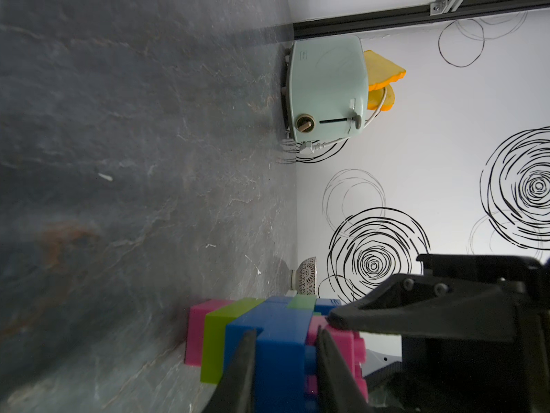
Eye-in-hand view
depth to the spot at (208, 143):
6.8 inches
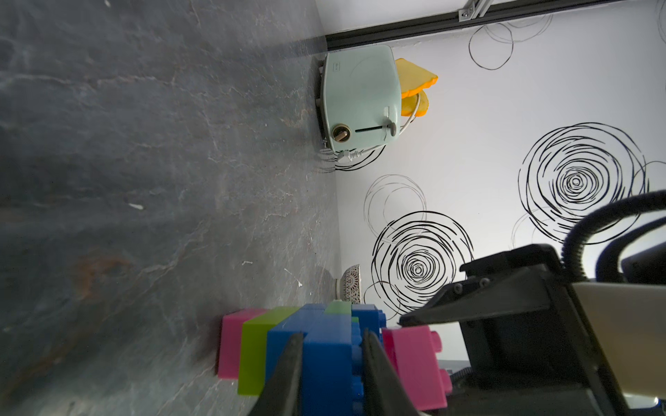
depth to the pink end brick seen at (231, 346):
5.3 inches
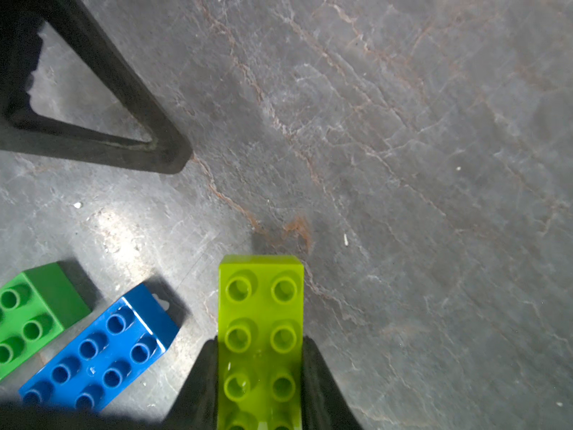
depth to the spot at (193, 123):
4.8 inches
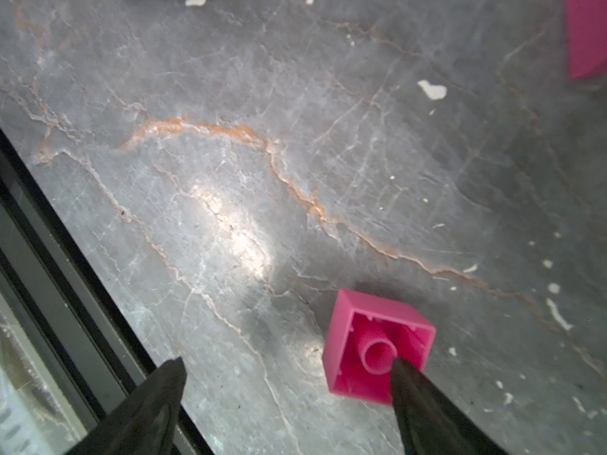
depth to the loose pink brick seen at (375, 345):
4.0 inches
